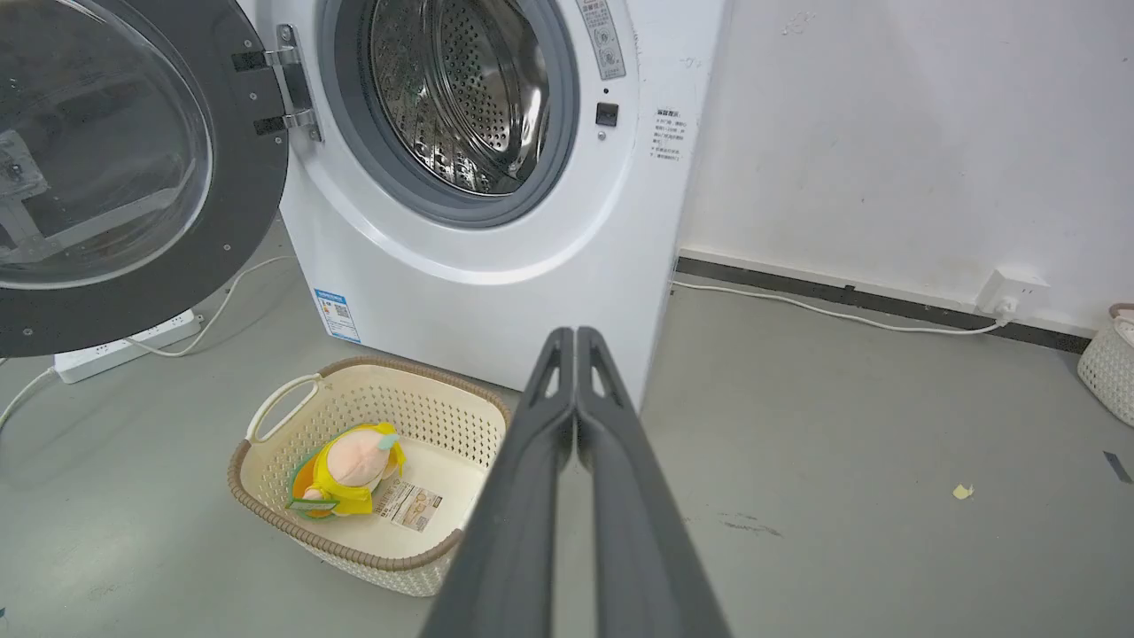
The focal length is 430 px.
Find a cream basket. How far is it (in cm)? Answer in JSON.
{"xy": [450, 417], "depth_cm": 62.8}
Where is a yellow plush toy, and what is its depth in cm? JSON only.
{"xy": [340, 475], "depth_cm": 50.0}
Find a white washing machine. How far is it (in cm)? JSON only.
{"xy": [478, 122], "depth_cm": 88.1}
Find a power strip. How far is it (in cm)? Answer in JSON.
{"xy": [81, 364], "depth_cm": 76.0}
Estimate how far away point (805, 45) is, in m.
0.767
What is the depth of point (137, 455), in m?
0.654
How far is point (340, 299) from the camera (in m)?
0.757
